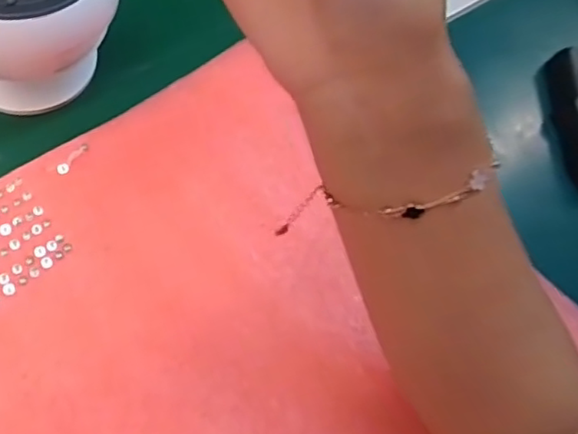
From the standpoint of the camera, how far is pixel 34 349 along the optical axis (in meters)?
0.299

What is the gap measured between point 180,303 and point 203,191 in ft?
0.226

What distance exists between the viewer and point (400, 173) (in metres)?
0.208

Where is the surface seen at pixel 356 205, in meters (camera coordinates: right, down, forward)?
(0.021, -0.005, 0.225)

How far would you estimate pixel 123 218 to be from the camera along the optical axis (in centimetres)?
33.7

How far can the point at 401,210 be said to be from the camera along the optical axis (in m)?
0.217

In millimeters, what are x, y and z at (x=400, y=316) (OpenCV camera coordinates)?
(38, 35, 262)

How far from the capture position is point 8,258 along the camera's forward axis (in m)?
0.312

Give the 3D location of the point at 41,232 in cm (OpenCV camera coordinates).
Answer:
(-13.7, 1.0, 32.3)

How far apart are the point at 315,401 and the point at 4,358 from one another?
0.155m

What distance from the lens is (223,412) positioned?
314mm

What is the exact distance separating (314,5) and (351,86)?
26 mm

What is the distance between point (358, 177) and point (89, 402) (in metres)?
0.176

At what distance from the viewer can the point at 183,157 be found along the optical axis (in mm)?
368

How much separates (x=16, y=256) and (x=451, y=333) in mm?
210

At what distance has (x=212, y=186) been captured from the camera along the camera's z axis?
1.195ft

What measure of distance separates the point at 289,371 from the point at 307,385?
0.033 feet

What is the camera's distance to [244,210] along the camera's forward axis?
36.0 cm
